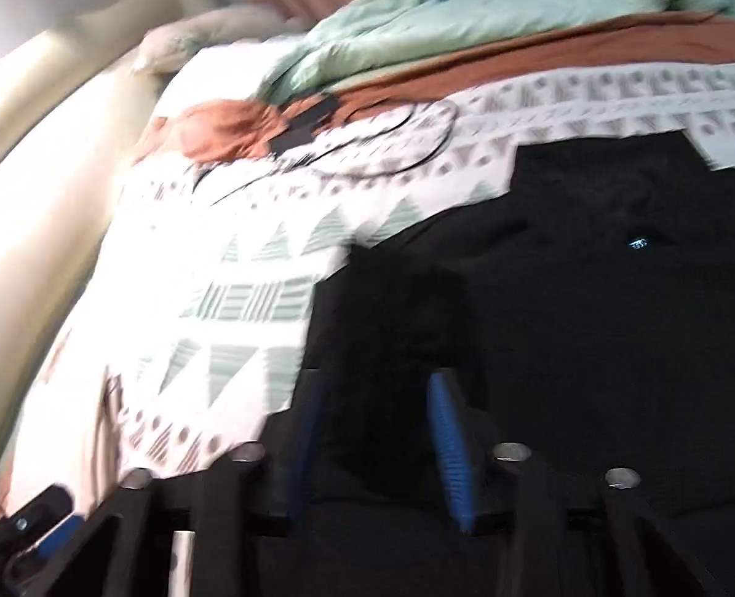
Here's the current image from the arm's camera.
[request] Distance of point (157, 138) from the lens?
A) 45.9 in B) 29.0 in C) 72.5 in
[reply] B)
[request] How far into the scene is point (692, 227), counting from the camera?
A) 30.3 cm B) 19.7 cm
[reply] B)
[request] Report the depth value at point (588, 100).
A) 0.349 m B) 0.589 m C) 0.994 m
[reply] A)
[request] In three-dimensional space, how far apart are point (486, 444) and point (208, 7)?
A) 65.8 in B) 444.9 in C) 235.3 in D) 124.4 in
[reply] A)
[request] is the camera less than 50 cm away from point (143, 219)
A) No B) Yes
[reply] A)
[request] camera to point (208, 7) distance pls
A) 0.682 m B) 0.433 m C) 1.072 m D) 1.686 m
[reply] C)
